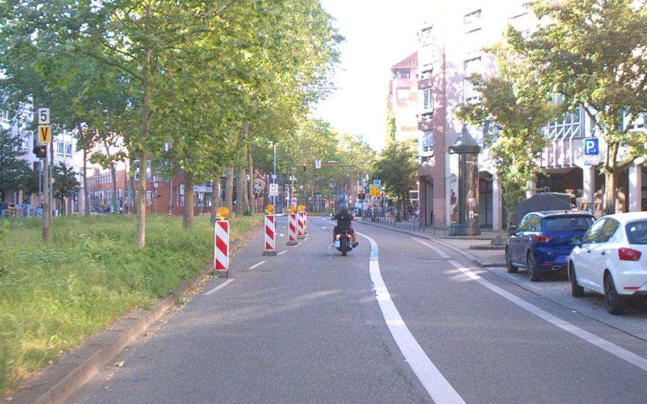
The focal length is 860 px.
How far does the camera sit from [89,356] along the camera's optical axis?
773 centimetres

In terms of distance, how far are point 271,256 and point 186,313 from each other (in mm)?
14043

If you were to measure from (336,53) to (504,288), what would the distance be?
34237 mm

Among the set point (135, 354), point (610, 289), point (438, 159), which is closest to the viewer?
point (135, 354)

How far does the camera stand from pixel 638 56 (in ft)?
81.1

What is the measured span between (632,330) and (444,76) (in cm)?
4538

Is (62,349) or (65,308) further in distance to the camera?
(65,308)

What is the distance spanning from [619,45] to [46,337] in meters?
17.6

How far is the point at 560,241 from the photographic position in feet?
58.9

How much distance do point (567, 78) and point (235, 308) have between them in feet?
45.4

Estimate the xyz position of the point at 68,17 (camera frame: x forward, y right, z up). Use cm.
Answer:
(1830, -541, 375)

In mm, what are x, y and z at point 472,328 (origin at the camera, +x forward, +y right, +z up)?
(11163, 1922, -1558)

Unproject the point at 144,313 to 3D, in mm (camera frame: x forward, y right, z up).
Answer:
(10866, -2256, -1346)

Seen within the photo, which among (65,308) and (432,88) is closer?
(65,308)

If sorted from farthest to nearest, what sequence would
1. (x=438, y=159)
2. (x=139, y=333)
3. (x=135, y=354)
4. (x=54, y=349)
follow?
(x=438, y=159) → (x=139, y=333) → (x=135, y=354) → (x=54, y=349)

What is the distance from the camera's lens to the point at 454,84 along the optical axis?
54565 millimetres

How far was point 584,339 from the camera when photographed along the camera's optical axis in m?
10.2

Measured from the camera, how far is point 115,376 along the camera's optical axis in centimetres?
769

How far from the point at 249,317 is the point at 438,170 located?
45.3 m

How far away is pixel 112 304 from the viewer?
10556mm

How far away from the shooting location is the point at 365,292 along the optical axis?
15352 mm

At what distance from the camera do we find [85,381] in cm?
729
